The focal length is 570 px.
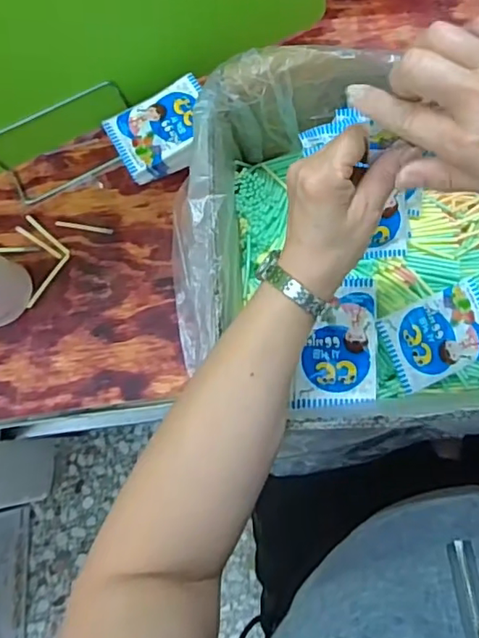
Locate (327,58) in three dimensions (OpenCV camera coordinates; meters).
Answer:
(0.073, -0.222, 0.439)

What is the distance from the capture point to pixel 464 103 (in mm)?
250

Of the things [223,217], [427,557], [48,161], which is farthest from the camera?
[48,161]

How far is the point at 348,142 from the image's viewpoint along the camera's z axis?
332 mm

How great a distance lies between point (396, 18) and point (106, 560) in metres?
0.624

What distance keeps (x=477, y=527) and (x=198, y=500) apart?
0.209 meters

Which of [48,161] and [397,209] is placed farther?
[48,161]

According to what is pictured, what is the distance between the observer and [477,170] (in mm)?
264

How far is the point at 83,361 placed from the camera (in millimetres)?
625

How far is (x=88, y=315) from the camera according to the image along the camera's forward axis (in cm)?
63.1

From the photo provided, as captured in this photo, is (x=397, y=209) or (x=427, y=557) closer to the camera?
(x=427, y=557)

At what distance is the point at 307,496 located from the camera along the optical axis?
645 mm

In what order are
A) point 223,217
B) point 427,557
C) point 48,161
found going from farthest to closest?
point 48,161 → point 223,217 → point 427,557

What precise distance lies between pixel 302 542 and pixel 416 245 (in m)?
0.326

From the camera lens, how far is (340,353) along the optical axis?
1.601 feet

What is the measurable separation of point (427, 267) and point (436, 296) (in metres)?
0.029

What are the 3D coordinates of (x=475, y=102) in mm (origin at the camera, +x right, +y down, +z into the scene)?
(116, -106, 247)

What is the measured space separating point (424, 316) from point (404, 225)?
3.31 inches

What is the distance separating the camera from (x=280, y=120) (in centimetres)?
51.2

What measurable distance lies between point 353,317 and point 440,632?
0.822 feet

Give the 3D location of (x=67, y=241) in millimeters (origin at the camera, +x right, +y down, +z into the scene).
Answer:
(-179, -92, 645)

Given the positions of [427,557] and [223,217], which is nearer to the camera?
[427,557]

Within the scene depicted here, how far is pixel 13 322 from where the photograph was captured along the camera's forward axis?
0.641m
